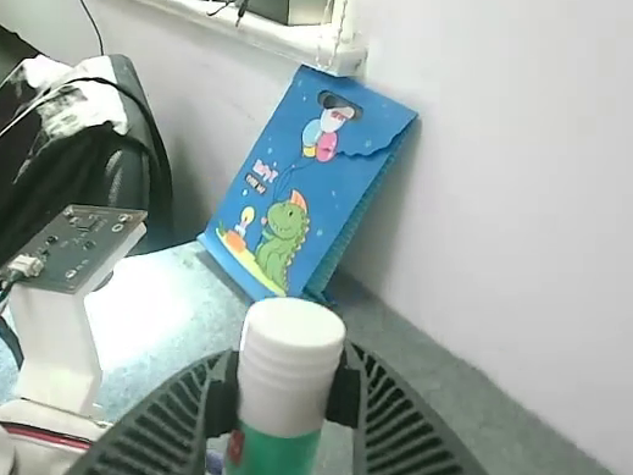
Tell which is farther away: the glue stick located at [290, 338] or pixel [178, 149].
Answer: pixel [178, 149]
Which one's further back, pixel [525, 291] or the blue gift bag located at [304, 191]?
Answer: the blue gift bag located at [304, 191]
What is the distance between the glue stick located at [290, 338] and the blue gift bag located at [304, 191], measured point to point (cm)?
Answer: 49.7 centimeters
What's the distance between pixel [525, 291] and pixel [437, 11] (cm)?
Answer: 26.8 centimeters
